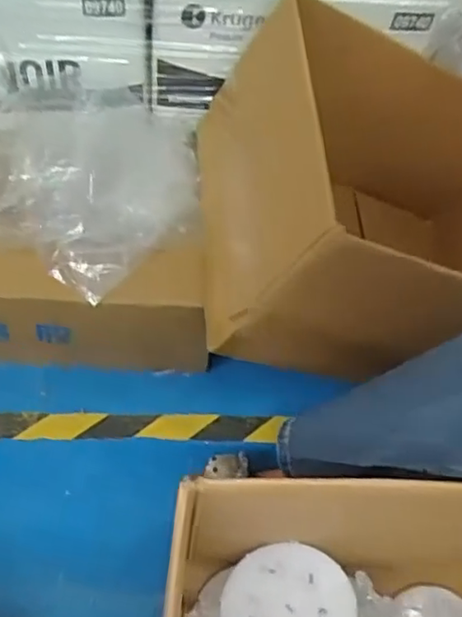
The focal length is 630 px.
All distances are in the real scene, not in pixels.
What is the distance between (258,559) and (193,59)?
0.66 metres

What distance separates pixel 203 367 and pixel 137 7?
0.49 metres

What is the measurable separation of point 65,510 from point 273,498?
389mm

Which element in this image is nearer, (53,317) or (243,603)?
(243,603)

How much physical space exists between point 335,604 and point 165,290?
0.40 m

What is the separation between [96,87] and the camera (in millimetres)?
895

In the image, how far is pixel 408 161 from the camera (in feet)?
3.57

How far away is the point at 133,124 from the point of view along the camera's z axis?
88.8 centimetres

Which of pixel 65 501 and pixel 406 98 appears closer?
pixel 65 501

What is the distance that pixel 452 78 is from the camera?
935mm

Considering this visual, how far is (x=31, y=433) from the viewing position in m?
0.84

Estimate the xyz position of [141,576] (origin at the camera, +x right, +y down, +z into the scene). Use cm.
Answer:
(-10.9, 32.5, 74.3)

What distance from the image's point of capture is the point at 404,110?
1.00 metres

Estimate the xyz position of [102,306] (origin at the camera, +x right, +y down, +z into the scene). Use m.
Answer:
(-0.161, -0.002, 0.778)

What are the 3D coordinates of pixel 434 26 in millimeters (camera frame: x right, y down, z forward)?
(268, -370, 856)

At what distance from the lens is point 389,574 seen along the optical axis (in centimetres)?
74.3

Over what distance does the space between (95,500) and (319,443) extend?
12.71 inches

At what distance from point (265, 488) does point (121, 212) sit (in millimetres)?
431

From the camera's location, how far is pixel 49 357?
875 millimetres

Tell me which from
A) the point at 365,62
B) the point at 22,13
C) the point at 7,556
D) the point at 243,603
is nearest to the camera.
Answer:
the point at 243,603

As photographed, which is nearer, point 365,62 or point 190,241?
point 190,241

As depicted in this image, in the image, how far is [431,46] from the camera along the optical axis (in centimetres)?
88.0

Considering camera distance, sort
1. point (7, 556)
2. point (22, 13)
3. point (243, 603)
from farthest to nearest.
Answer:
point (22, 13) > point (7, 556) > point (243, 603)
